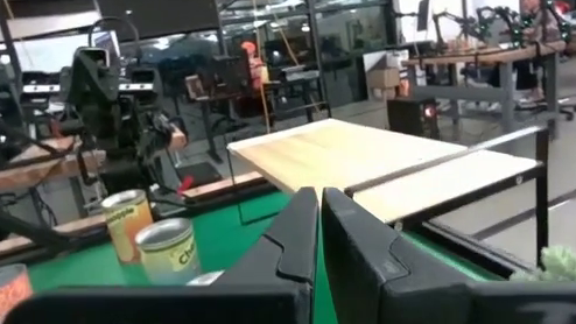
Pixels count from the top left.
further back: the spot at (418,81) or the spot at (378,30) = The spot at (378,30)
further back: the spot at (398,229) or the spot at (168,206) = The spot at (168,206)
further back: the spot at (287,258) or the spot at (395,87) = The spot at (395,87)
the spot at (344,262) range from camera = 7.9 cm
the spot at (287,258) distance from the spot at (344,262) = 1.8 cm
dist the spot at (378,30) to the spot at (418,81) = 132.4 cm
